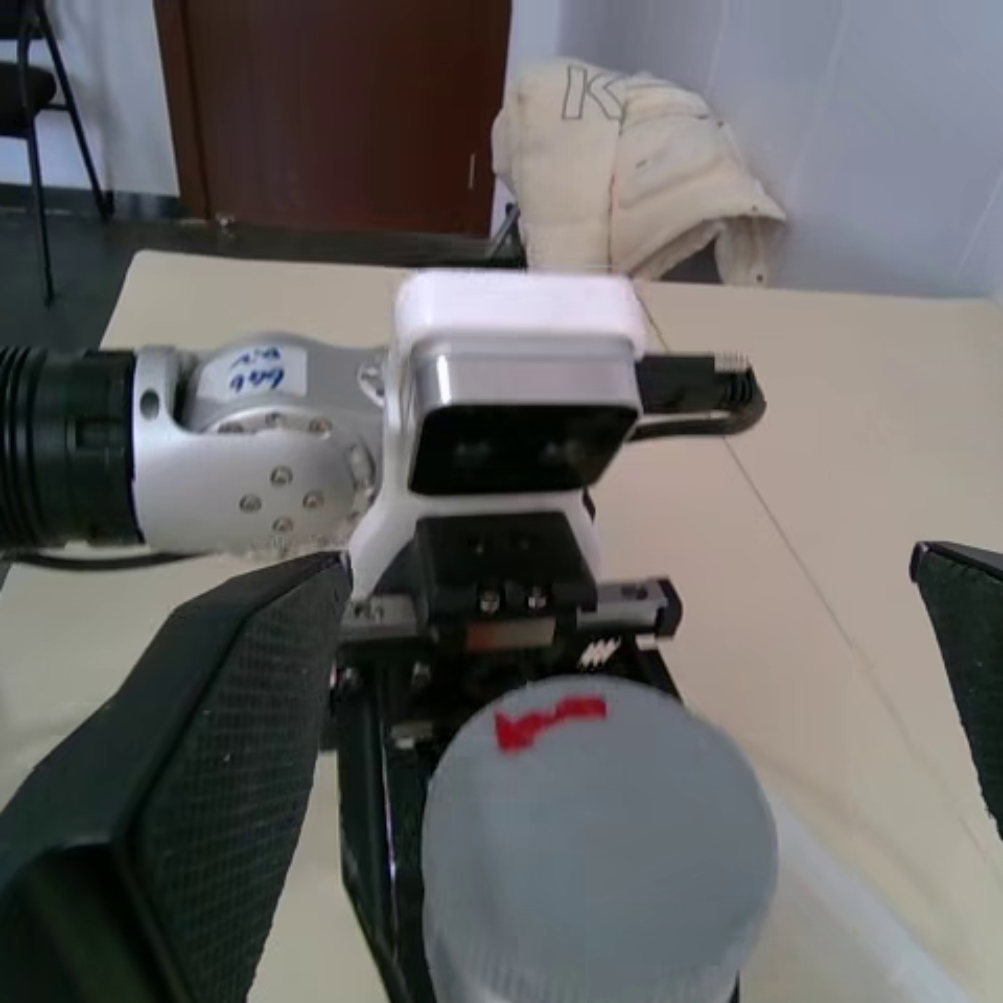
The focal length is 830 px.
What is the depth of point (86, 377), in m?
0.212
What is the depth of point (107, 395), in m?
0.210
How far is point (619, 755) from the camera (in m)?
0.118
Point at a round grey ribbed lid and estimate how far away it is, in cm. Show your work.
Position in the image: (602, 838)
Opposite edges: (423, 838), (776, 838)
Apparent span = 776 - 423 = 353 px
Real span ~ 4.7 cm
Depth = focal length * real span / apparent span = 830 * 4.7 / 353 = 11.1 cm
